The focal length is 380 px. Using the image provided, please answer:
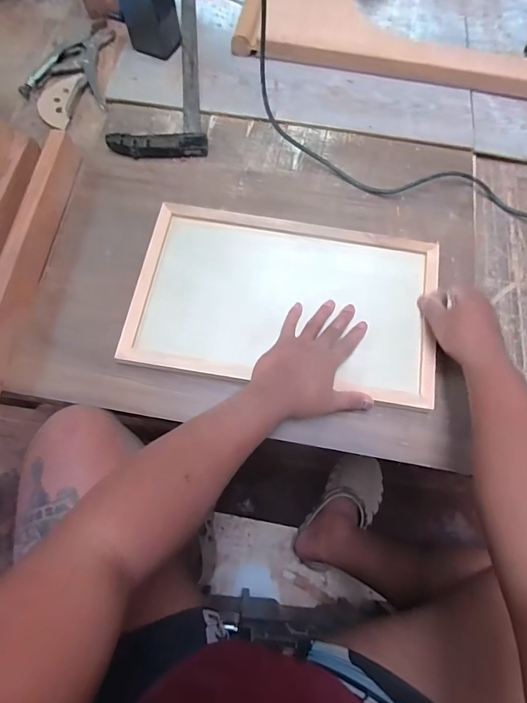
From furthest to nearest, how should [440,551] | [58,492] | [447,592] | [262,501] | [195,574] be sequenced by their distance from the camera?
[262,501], [195,574], [440,551], [447,592], [58,492]

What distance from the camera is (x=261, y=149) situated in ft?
2.028

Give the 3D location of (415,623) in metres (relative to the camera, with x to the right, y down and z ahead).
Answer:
(0.192, 0.344, 0.485)

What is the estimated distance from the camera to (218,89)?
25.62 inches

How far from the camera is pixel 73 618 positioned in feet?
0.739

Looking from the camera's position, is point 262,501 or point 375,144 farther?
point 262,501

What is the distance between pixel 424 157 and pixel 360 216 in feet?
0.516

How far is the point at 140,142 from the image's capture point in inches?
23.54

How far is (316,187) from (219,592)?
2.632 feet

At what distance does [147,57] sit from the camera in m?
0.669

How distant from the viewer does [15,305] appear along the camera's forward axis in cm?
49.6

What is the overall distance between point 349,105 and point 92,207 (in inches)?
17.99

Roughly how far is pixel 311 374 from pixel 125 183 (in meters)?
0.421

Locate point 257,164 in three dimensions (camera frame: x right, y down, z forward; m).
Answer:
(-0.010, -0.297, 0.609)

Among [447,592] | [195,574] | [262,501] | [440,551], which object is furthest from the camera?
[262,501]

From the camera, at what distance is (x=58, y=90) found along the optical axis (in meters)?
0.646

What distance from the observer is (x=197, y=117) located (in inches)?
24.71

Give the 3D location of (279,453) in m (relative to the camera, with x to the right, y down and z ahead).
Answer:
(0.051, 0.334, 1.261)

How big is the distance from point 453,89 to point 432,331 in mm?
481

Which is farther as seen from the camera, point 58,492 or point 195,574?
point 195,574

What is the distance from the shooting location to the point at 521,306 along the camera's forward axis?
553 mm

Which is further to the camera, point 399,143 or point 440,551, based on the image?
point 399,143

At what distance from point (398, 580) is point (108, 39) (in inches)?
40.02
